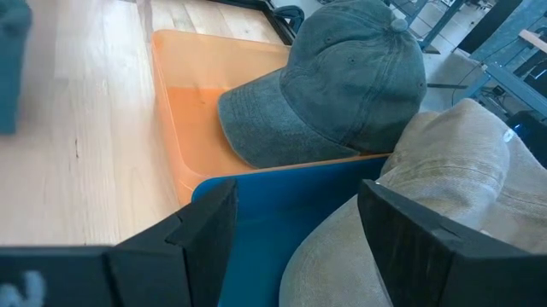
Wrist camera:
Query: If the tan cap at (x=444, y=170) were packed so it is in the same image column as the green cap at (x=343, y=85), would that mean pushing it left?
Result: yes
Query: After exchanging the positions of the green cap at (x=343, y=85) and the tan cap at (x=444, y=170), would the camera see the tan cap at (x=444, y=170) as the more distant of the two?
Result: yes
Query: Which side of the tan cap at (x=444, y=170), left or right from the camera's view, can a gripper come in from sideways with no risk of bumping the green cap at (x=343, y=85)?
Result: right
